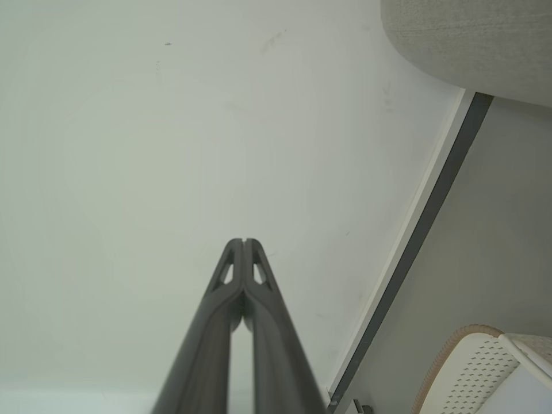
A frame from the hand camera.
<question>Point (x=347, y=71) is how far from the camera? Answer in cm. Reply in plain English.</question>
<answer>Relative to the camera, point (x=347, y=71) sits at a depth of 50.8 centimetres.</answer>
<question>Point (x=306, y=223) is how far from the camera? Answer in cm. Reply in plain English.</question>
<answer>Relative to the camera, point (x=306, y=223) sits at a depth of 63.0 centimetres.</answer>
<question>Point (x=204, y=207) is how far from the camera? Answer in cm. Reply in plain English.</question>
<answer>Relative to the camera, point (x=204, y=207) sits at a depth of 57.9 centimetres.</answer>
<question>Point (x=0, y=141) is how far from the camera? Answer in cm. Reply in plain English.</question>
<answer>Relative to the camera, point (x=0, y=141) sits at a depth of 46.1 centimetres.</answer>
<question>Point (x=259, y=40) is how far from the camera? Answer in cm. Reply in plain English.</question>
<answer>Relative to the camera, point (x=259, y=40) sits at a depth of 46.8 centimetres.</answer>
